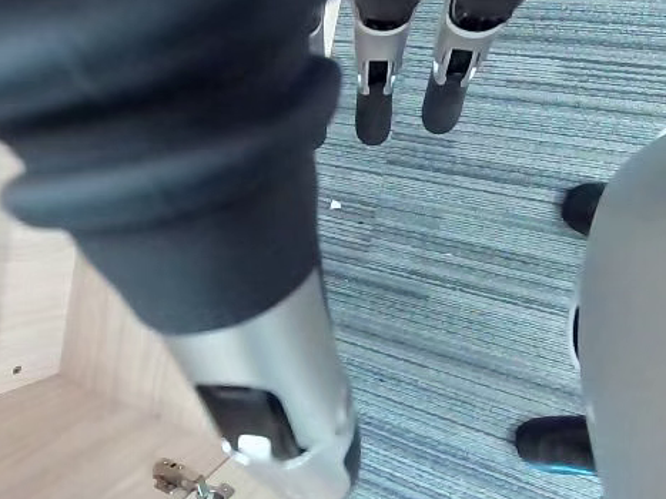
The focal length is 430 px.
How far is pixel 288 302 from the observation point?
0.201 ft

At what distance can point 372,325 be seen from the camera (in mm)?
642

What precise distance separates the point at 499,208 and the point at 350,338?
282 millimetres

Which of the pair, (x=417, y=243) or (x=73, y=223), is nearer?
(x=73, y=223)

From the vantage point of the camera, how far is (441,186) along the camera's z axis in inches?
23.56

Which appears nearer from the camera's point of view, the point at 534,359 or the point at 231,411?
the point at 231,411

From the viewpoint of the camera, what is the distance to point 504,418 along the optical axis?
1.945 feet

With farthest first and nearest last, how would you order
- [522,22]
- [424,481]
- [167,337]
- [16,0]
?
[424,481] → [522,22] → [167,337] → [16,0]

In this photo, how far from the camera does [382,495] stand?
653 millimetres

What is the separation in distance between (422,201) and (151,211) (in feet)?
1.911

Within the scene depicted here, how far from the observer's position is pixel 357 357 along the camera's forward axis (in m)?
0.653

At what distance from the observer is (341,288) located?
25.78 inches

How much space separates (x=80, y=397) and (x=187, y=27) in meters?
0.784

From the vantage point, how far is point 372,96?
18.7cm

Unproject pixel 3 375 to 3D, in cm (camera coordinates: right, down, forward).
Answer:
(-49.7, 19.0, 64.5)

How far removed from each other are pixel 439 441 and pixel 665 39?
581 millimetres

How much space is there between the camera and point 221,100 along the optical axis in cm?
4.5

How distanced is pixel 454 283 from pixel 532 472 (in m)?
0.266

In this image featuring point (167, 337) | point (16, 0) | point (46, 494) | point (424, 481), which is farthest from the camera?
point (424, 481)

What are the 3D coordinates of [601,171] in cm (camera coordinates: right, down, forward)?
(32.9, -9.6, 53.8)

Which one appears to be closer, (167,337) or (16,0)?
(16,0)

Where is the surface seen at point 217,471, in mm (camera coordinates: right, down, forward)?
(-157, 298, 590)

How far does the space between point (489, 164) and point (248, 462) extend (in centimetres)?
56.9
